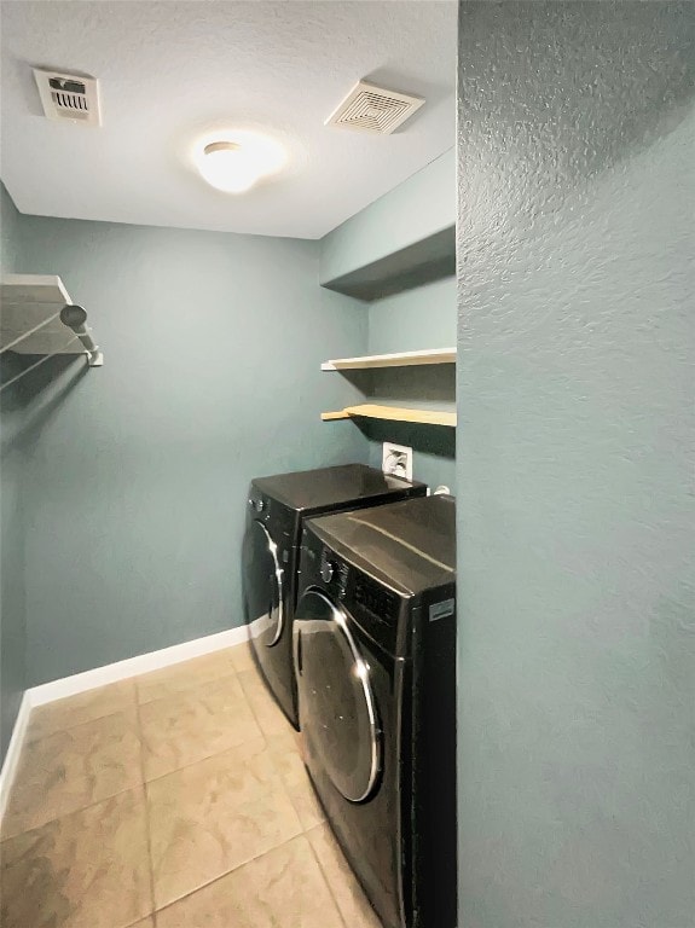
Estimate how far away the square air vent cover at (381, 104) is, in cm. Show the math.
Edges: (327, 122), (424, 99)
Physical size ≈ 28.1 cm
Size in the image = √((424 − 327)² + (122 − 99)²) = 100 px
Focal length ≈ 430 px
Distance = focal length × physical size ÷ size in the image = 430 × 28.1 ÷ 100 = 120.8 cm
